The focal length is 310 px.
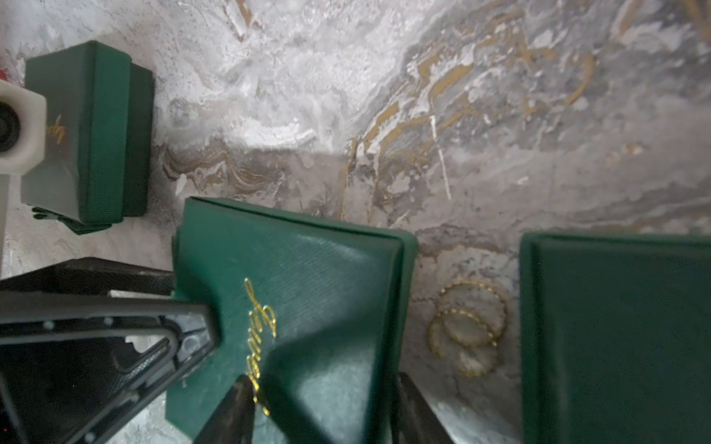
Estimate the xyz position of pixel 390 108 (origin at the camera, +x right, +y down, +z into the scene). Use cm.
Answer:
(1.2, -4.0, 11.6)

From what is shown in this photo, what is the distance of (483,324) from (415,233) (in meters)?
0.035

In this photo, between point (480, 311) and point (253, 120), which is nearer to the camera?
point (480, 311)

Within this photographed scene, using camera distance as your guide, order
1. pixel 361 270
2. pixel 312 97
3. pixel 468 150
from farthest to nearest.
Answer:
1. pixel 312 97
2. pixel 468 150
3. pixel 361 270

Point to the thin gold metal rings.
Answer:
(468, 327)

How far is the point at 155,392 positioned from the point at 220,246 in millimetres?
50

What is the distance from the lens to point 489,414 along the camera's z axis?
0.342ft

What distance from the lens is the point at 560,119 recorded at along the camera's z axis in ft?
0.314

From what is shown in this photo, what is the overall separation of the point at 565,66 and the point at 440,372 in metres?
0.097

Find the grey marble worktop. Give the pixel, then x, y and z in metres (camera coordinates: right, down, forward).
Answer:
(520, 65), at (0.050, -0.045, 0.099)

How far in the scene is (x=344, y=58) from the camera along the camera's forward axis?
12.3 cm

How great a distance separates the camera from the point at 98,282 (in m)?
0.135

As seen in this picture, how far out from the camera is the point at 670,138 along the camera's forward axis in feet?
0.285

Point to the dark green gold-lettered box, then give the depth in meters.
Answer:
[306,279], 0.092 meters

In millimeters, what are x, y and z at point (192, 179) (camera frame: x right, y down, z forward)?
(-90, -22, 160)

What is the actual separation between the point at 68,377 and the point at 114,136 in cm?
11.2

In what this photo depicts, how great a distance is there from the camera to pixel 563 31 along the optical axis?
95mm

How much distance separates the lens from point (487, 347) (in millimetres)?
104

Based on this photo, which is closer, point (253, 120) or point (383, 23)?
point (383, 23)

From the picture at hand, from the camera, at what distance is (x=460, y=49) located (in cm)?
10.6
